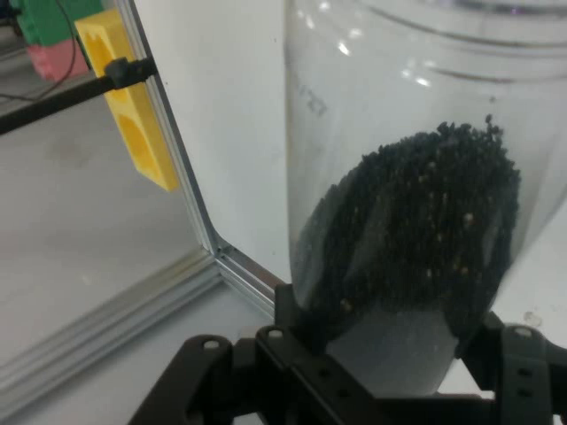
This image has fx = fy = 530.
**Camera-to-point at (176, 237) range in centimetres?**
114.4 centimetres

**Please give distance of the point at (214, 34) from the point at (12, 397). Measure in centimetres.**
62.7 centimetres

**distance camera the point at (194, 262)
Measure in centimetres.**
97.3 centimetres

**What's the distance from my viewpoint to the point at (12, 397) in centimetres?**
80.3 centimetres

**In this picture, how far from the camera is the point at (292, 30) in centimetres?**
39.2 centimetres

**Estimate the camera's range to the point at (214, 34). Measure in centimetres.**
52.2 centimetres

**Of the two, the point at (229, 166) and the point at (127, 388), which one is farther back?**
the point at (127, 388)

